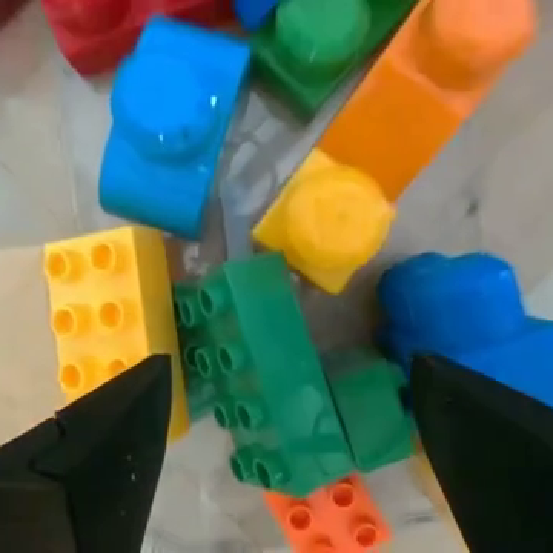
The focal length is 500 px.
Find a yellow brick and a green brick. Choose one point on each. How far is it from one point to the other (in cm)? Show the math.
Yellow brick: at (92, 314), depth: about 14.4 cm
Green brick: at (254, 369), depth: about 13.9 cm
Gap in the image plane: about 4.9 cm
Depth gap = 14.4 - 13.9 = 0.5 cm
Straight-line distance = sqrt(gap in the image plane^2 + depth gap^2) = sqrt(4.9^2 + 0.5^2) = 4.9 cm
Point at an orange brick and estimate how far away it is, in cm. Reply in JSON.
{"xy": [446, 69], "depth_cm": 13.4}
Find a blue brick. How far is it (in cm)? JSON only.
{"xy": [165, 119], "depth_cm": 12.8}
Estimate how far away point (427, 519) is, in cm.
19.2
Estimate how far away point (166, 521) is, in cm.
19.1
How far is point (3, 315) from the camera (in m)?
0.186
